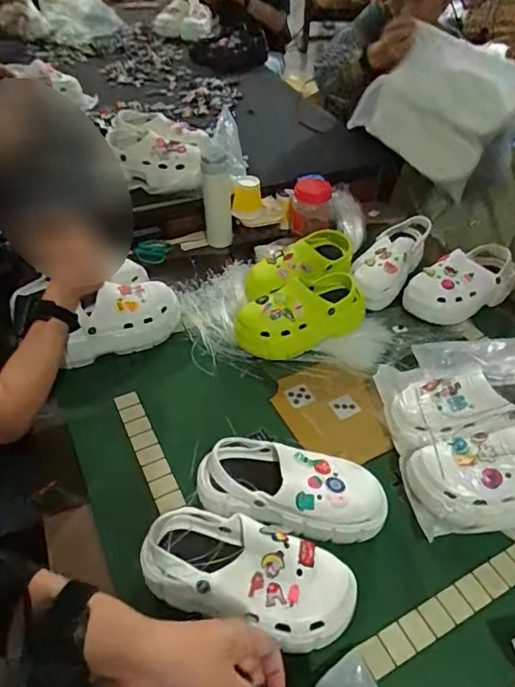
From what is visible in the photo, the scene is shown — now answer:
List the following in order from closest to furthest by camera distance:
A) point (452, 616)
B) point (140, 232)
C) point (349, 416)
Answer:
1. point (452, 616)
2. point (349, 416)
3. point (140, 232)

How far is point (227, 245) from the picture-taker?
1182 mm

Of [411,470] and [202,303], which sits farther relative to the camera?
[202,303]

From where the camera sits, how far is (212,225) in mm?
1168

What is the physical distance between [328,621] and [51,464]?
1.600ft

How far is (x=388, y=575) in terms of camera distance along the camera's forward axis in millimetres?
683

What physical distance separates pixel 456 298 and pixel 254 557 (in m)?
0.63

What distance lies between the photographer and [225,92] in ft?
5.05

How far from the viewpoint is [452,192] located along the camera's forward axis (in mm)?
1113

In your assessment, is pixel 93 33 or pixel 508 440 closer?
pixel 508 440

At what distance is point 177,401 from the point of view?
89.3 cm

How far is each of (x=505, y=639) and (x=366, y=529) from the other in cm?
19.8

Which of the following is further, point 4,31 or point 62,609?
point 4,31

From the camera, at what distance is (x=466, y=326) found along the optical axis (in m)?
0.96

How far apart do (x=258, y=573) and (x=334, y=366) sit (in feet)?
1.35

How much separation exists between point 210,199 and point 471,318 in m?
0.62

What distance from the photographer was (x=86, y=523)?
27.92 inches

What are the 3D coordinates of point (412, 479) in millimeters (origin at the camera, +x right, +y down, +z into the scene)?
(218, 191, 698)

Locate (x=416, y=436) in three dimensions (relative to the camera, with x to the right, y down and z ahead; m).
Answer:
(0.239, 0.140, 0.746)

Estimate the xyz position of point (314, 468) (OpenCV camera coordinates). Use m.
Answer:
(0.078, 0.171, 0.676)

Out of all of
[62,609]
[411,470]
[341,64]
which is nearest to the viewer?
[62,609]

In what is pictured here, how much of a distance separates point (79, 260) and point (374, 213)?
2.457 ft

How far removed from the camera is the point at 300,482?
65.1 cm
